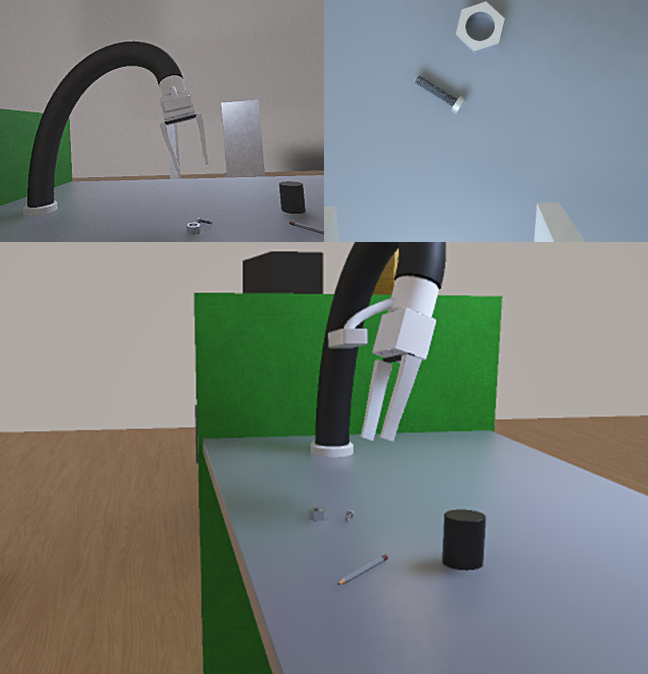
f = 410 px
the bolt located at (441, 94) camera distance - 24.4 cm.
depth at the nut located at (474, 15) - 24.0 cm.
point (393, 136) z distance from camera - 25.4 cm.
